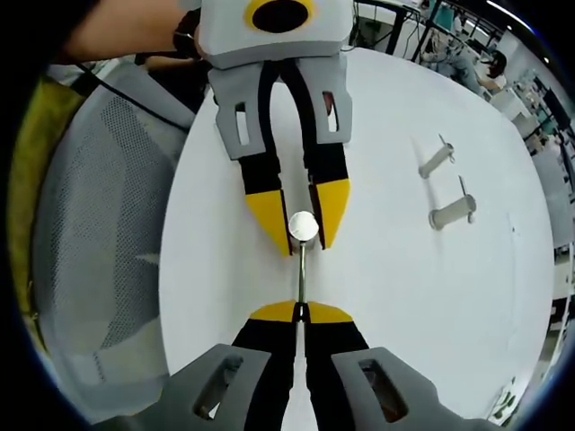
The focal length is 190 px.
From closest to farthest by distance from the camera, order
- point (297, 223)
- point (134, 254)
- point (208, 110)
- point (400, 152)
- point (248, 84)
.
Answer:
point (248, 84)
point (297, 223)
point (134, 254)
point (400, 152)
point (208, 110)

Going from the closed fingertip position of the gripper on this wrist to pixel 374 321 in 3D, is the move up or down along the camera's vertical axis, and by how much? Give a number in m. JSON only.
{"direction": "down", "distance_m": 0.039}

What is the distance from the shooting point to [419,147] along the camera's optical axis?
0.221 meters

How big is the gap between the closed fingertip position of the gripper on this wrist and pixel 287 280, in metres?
0.048

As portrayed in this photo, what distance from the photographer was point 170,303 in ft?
0.526

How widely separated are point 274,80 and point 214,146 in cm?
15.3

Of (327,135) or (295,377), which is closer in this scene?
(327,135)

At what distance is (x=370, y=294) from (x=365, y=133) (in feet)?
0.646

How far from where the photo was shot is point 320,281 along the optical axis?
171 millimetres

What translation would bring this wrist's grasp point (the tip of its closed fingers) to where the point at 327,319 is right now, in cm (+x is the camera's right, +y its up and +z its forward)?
(1.2, 1.2, -4.1)

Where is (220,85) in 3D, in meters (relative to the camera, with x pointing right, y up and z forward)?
(-0.043, 0.076, 0.082)

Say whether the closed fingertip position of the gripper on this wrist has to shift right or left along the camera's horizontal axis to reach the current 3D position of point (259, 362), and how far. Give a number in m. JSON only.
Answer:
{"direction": "left", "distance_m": 0.016}

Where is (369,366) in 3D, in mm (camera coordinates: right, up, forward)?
(27, -53, 50)

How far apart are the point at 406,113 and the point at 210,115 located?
31.2 centimetres

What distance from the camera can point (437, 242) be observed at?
182 millimetres

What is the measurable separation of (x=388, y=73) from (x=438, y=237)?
13.80 inches

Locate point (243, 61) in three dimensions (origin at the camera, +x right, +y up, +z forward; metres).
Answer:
(-0.029, 0.086, 0.075)

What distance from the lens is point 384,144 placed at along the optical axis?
0.219 m

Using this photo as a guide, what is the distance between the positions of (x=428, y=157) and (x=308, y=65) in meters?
0.229

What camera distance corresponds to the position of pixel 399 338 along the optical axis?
5.98 inches

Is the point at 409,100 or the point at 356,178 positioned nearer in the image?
the point at 356,178

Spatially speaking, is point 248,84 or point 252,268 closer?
point 248,84

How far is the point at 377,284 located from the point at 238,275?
0.449ft

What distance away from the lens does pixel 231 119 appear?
9.4 cm

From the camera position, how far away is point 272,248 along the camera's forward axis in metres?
0.181

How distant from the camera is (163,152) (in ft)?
0.688

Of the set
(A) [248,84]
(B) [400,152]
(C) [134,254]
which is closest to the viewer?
(A) [248,84]
